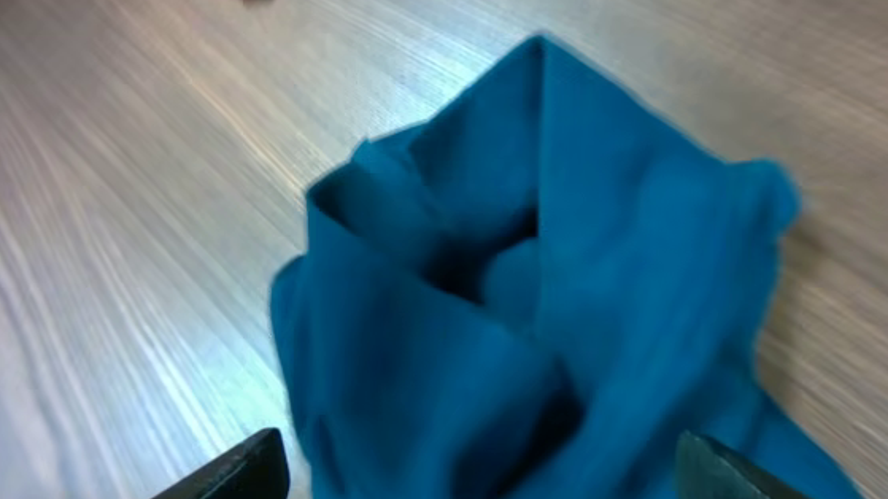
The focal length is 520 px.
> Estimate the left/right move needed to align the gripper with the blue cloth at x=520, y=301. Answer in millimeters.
11 mm to the right.
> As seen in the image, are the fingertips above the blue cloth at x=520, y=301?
No.
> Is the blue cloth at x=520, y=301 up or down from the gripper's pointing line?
Down.
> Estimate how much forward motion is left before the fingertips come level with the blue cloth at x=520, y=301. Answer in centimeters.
11.3 cm.
